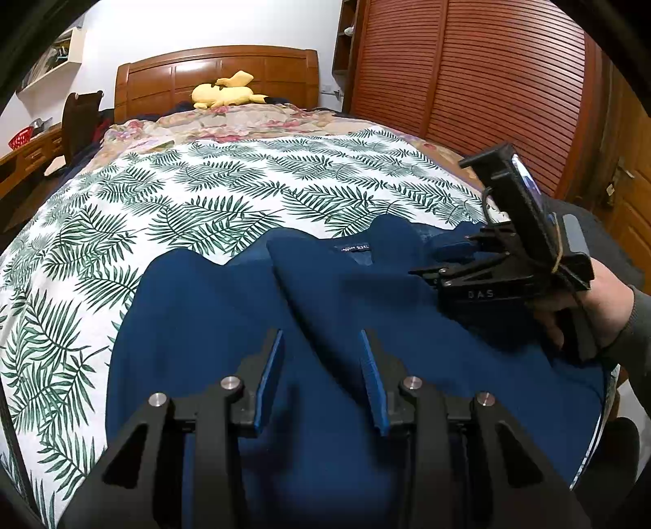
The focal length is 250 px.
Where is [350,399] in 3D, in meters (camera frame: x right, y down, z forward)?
(0.017, 0.078, 0.136)

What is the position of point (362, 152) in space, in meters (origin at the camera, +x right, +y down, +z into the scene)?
(0.111, -0.338, 0.653)

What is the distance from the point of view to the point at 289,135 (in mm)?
783

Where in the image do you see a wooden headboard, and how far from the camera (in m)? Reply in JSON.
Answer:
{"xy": [214, 74], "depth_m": 1.133}

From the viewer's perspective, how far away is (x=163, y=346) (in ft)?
0.439

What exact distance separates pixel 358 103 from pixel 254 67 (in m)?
0.760

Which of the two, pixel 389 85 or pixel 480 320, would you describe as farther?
pixel 389 85

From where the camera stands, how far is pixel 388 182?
1.596 feet

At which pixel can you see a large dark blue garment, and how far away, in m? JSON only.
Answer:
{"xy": [228, 322], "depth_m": 0.158}

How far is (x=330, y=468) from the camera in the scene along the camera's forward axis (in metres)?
0.101

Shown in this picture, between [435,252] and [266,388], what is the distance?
0.789ft

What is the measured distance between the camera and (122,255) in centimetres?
23.7

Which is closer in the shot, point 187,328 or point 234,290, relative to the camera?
point 187,328

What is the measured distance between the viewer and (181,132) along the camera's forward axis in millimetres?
858

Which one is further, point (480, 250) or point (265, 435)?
point (480, 250)

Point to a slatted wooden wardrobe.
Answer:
[480,81]

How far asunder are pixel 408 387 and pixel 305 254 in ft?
0.457

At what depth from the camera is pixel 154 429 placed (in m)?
0.049

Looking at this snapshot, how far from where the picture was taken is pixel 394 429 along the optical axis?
63 millimetres

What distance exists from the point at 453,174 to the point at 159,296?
710mm
